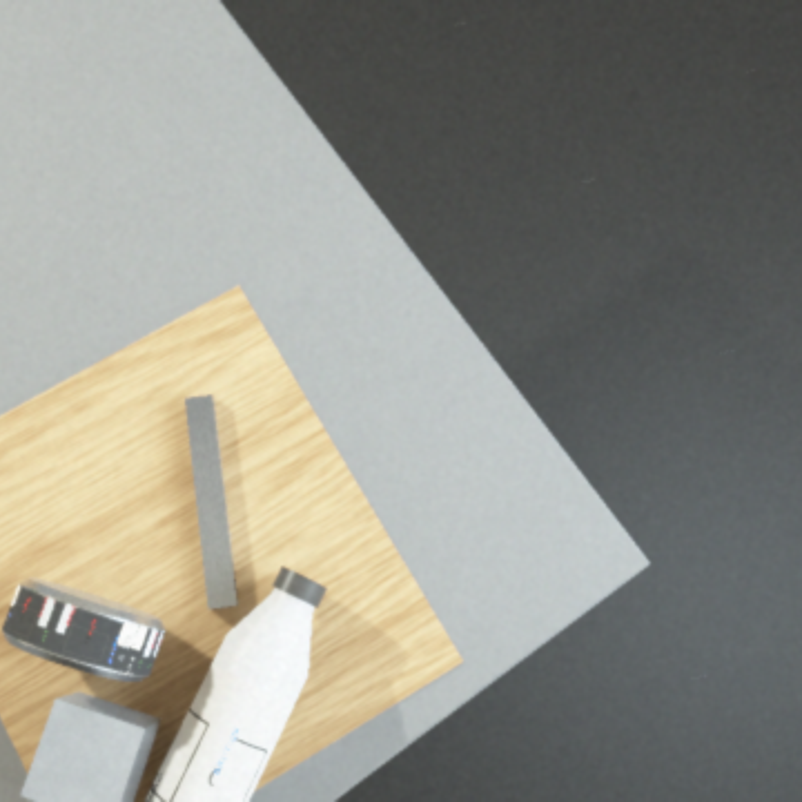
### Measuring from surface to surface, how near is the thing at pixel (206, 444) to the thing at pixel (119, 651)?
3.0 centimeters.

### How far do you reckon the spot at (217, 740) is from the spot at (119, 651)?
7.2 centimeters.

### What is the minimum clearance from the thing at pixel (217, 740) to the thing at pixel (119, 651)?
2.9 centimeters.

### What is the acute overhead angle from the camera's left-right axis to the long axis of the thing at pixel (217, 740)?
65°.

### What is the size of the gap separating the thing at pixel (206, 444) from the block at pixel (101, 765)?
6.9 centimeters.

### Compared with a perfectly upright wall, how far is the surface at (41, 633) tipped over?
73°.

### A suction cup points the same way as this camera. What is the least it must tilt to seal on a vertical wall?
76°.

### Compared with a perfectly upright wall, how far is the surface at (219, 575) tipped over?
89°.

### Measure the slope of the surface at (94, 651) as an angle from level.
25°.

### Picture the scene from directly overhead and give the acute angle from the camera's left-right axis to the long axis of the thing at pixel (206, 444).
81°.

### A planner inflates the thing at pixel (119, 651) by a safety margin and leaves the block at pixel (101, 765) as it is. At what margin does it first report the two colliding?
2.1 centimeters.

